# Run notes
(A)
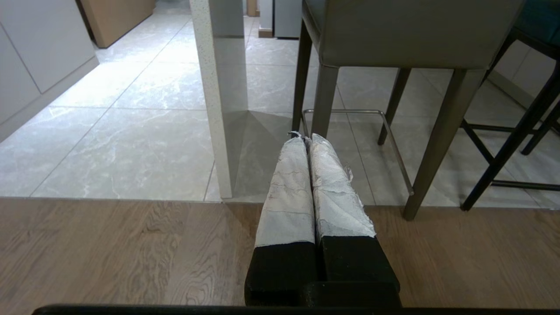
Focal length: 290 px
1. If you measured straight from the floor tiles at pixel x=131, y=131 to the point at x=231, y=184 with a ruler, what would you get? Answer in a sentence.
From the floor tiles at pixel x=131, y=131 to the point at x=231, y=184 it is 62.2 centimeters.
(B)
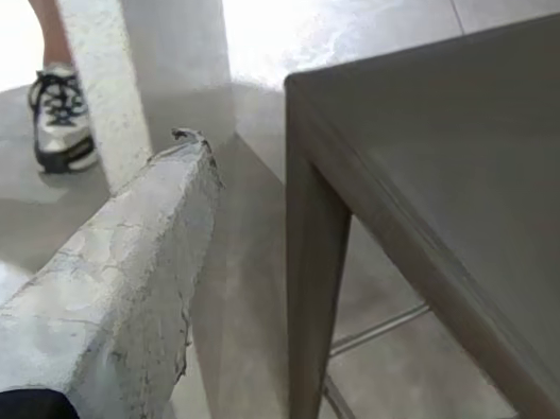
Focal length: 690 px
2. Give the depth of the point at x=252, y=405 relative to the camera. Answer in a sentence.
From the look of it, the point at x=252, y=405 is 93.7 centimeters from the camera.
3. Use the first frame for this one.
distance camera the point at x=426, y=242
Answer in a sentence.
The estimated depth of the point at x=426, y=242 from the camera is 89.6 centimeters.
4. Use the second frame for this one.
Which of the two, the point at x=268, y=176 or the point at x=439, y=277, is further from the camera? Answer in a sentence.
As for the point at x=268, y=176 and the point at x=439, y=277, the farther away is the point at x=268, y=176.
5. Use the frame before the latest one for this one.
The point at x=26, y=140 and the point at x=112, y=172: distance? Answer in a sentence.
Measured point to point, the point at x=26, y=140 and the point at x=112, y=172 are 49.3 centimeters apart.
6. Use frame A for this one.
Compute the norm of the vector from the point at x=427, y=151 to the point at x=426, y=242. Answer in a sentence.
As the crow flies, the point at x=427, y=151 to the point at x=426, y=242 is 30.9 centimeters.
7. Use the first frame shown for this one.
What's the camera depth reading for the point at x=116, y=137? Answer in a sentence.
The point at x=116, y=137 appears at a camera distance of 123.0 centimeters.
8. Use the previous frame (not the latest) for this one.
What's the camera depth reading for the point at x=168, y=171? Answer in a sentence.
From the lens, the point at x=168, y=171 is about 108.2 centimeters away.
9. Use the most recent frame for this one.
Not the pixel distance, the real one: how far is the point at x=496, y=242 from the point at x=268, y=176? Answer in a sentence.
The point at x=496, y=242 and the point at x=268, y=176 sit about 87.9 centimeters from each other.
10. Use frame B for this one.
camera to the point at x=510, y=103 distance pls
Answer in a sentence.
The image puts the point at x=510, y=103 at a depth of 45.4 centimeters.
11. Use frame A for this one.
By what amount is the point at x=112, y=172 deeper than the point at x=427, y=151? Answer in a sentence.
Measured from the camera, the point at x=112, y=172 sits behind the point at x=427, y=151 by 27.8 centimeters.
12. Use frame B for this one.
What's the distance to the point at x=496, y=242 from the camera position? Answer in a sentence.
From where the picture was taken, the point at x=496, y=242 is about 37.4 centimeters away.
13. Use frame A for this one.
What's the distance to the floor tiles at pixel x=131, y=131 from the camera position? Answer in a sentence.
The camera sees the floor tiles at pixel x=131, y=131 at a depth of 126.8 centimeters.
